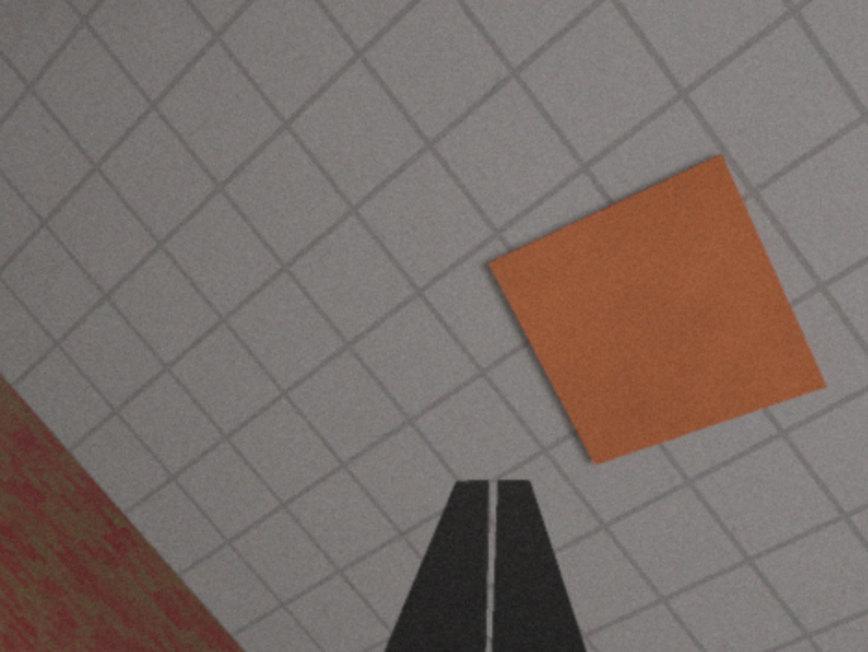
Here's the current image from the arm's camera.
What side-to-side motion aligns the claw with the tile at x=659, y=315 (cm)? Looks like 6.3 cm right.
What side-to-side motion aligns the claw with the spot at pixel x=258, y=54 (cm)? Looks like 10.2 cm left.
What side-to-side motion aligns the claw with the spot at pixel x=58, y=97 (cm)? Looks like 20.2 cm left.
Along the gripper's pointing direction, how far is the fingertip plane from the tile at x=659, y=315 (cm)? I'd say 18.5 cm.
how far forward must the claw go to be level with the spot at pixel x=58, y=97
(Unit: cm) Roughly 25.4 cm.
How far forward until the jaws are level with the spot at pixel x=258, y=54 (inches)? It's 9.2 in.
